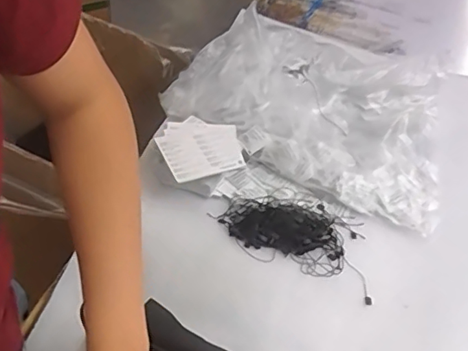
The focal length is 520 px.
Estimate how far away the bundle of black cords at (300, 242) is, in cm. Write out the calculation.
Endpoints: (215, 216), (365, 278)
Real size ≈ 21.9 cm
Size in the image = √((365 − 215)² + (278 − 216)²) = 162 px
Distance = focal length × real size ÷ size in the image = 520 × 21.9 ÷ 162 = 70.3 cm
